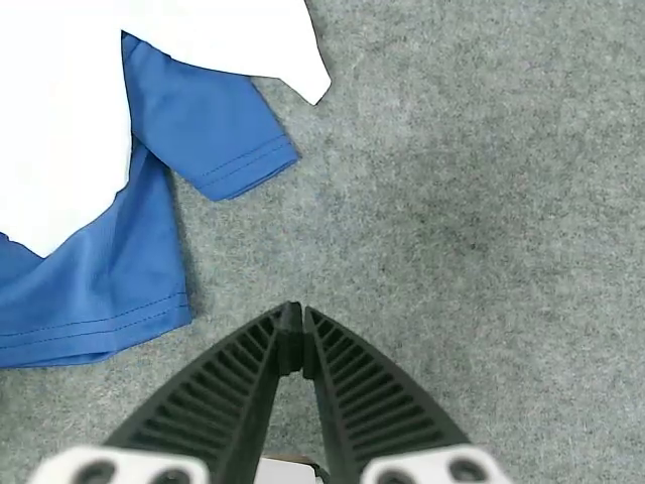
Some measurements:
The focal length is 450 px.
**Question:** Guess how far pixel (357, 276) is from the lens. No need to be exact. Say it as you would aloud.
**Answer:** Eleven inches

**Question:** distance from camera to pixel (285, 147)? No need to be exact. Say it as you would aloud.
**Answer:** Ten inches

**Question:** Pixel (492, 432) is how far from the camera? No need to be exact. Say it as you would aloud.
**Answer:** Eleven inches

**Question:** How far off is pixel (471, 299) from whoever took this picture? No need to be exact. Say it as you would aloud.
**Answer:** Eleven inches

**Question:** I'd like the distance from the camera to pixel (42, 71). No need to be exact. Say it as you would aloud.
**Answer:** Ten inches

**Question:** Estimate the distance between the camera and pixel (163, 219). No need to be exact. Say it as you would aloud.
**Answer:** Ten inches

**Question:** What's the distance from my viewpoint to pixel (35, 314)? No need to be exact. Say it as you would aloud.
**Answer:** Nine inches

